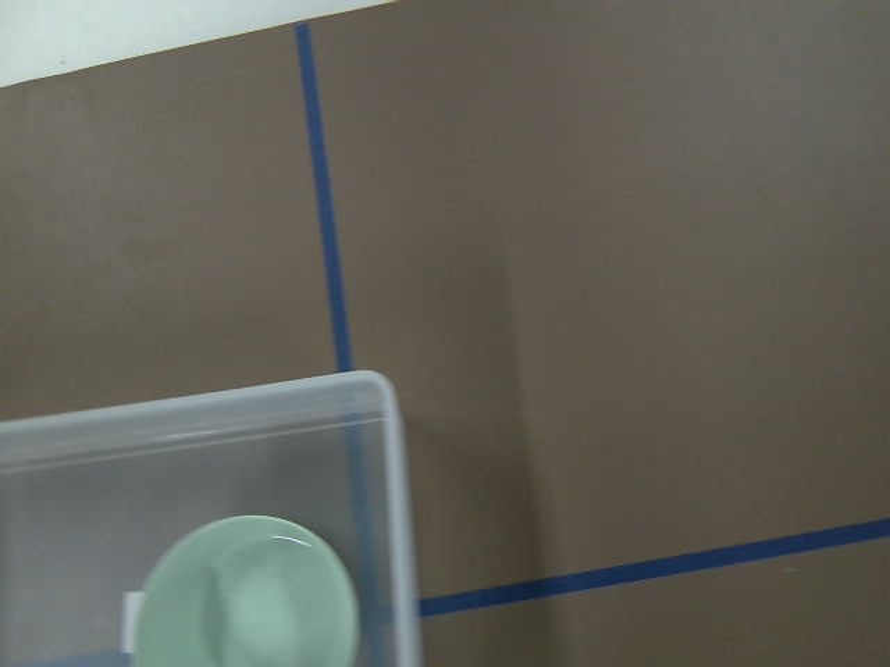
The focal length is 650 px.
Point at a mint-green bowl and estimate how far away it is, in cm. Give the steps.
Pixel: (252, 591)
Edge pixels: (146, 591), (353, 591)
Size in the image = 353 - 146 = 207 px
True size ≈ 11.9 cm
Depth = focal length × true size / size in the image = 650 × 11.9 / 207 = 37.4 cm
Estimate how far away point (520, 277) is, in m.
0.413
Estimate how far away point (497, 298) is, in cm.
41.1
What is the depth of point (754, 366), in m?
0.394
